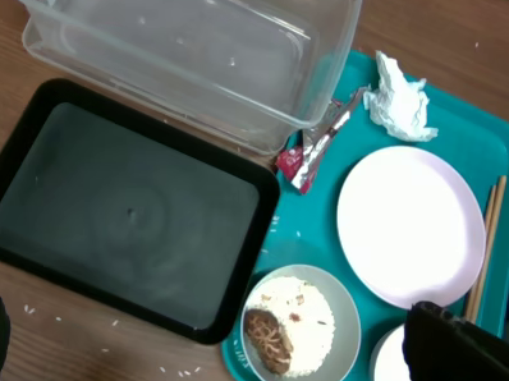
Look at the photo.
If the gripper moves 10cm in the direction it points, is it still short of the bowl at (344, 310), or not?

Yes

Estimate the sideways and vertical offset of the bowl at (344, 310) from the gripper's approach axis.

Right 5.6in, then down 9.6in

